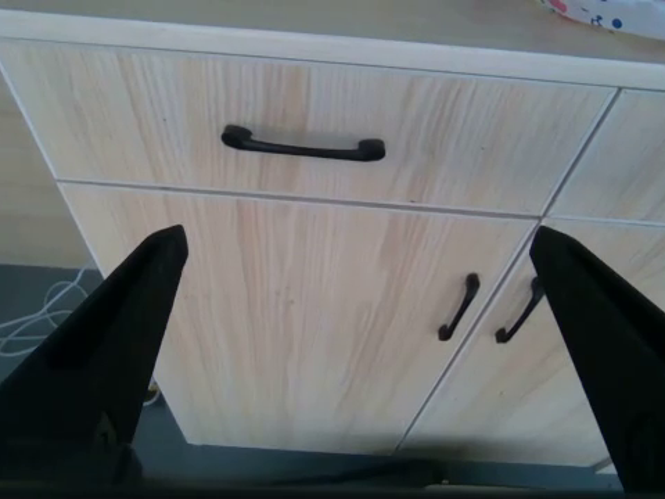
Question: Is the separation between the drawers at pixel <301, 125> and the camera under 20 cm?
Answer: no

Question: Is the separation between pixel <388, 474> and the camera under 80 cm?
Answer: no

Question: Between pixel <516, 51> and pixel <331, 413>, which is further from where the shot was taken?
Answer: It would be pixel <331, 413>.

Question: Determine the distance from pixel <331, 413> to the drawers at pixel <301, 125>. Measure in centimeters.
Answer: 61.5 cm or so.

